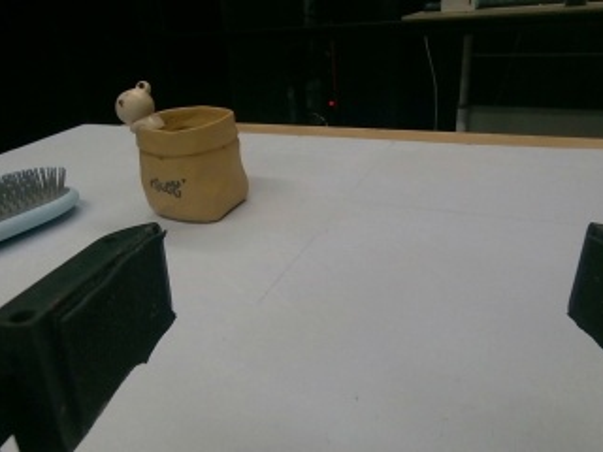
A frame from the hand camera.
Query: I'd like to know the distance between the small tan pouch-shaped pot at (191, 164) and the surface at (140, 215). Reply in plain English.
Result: Looks like 0.09 m.
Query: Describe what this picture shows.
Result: A tan sack-shaped pot with a small pale figure on its rim stands on a white tabletop near a light blue hairbrush, with dark gripper fingers in the foreground.
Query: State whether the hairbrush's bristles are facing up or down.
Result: Facing up
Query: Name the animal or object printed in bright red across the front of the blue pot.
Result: The pot is tan rather than blue, and the marking on its front is dark rather than bright red.
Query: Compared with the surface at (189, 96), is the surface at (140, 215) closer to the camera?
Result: yes
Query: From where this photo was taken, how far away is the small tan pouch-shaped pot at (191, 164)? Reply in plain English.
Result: Roughly 0.31 m from the viewpoint.
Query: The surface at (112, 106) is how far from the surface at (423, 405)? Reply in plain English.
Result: They're about 1.61 m apart.
